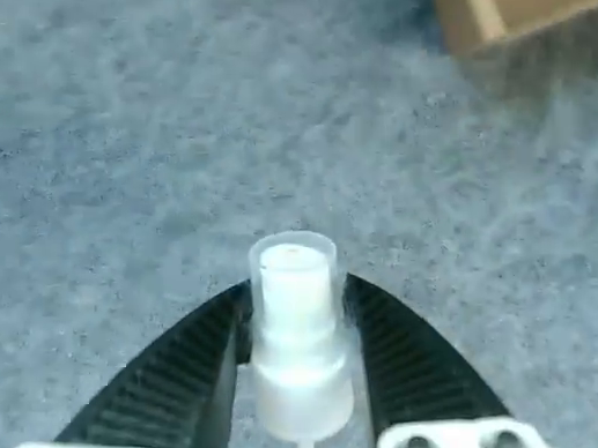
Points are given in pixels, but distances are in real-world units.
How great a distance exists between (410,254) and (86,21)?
140 millimetres

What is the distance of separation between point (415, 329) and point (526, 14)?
11.7 cm

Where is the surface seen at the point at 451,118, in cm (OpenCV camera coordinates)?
(5.2, -3.6, 17.8)

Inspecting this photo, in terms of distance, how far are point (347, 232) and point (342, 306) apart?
0.07 m

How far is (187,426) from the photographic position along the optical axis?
0.276 feet

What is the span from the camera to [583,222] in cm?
18.2

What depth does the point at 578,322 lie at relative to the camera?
190mm

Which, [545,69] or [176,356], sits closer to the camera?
[176,356]

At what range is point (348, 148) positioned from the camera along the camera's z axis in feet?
0.60

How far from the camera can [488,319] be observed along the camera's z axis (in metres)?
0.19

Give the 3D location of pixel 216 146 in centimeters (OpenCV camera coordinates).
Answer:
(-2.9, -2.8, 18.6)

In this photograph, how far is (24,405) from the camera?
216 millimetres

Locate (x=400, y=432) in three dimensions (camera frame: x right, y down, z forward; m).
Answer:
(0.015, 0.031, 0.079)

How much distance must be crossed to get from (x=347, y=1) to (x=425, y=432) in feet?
0.46

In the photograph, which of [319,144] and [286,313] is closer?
[286,313]

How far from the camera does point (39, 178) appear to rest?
0.636ft

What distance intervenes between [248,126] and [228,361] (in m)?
0.10

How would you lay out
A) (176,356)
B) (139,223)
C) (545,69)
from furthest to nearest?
(139,223) > (545,69) > (176,356)

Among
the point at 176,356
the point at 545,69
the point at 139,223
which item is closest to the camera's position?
the point at 176,356

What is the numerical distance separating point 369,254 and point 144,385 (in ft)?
0.37

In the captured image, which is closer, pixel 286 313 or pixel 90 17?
pixel 286 313

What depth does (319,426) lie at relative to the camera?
0.419ft

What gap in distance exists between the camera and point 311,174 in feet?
0.61
